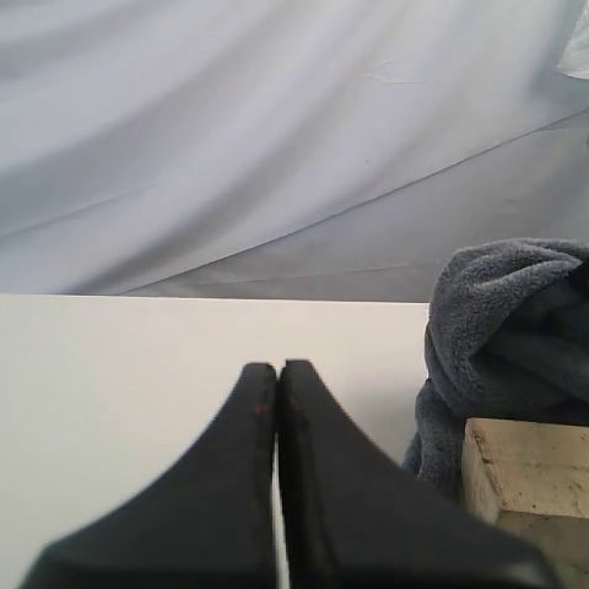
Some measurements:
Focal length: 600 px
Input: How far am I from the cube, measured at the fingertips? Use centimetres. A rough figure will do. Tell me briefly.
Output: Estimated at 13 cm.
